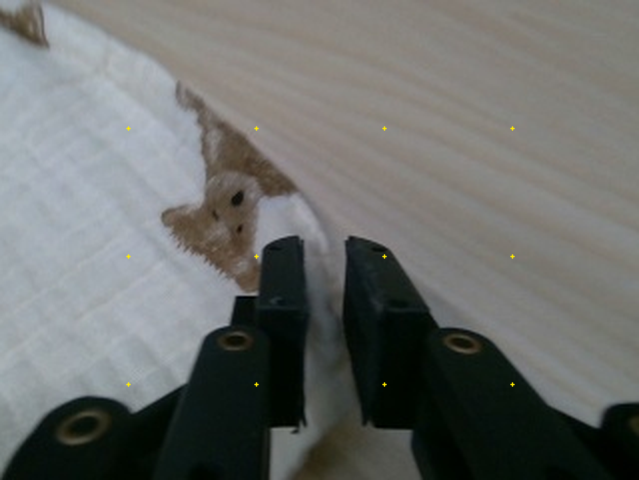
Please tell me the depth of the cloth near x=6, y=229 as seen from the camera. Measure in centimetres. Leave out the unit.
12.2
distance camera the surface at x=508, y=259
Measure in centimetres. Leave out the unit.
13.5
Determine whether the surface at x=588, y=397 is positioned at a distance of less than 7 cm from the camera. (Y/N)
N
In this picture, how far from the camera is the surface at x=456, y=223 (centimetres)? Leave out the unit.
14.0
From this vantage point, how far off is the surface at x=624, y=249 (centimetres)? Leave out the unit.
13.8
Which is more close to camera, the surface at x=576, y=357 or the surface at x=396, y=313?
surface at x=396, y=313
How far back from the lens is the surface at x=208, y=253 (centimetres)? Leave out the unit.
11.3
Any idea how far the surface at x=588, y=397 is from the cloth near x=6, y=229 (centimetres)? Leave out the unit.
16.9
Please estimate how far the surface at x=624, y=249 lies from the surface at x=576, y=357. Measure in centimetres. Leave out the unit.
3.9
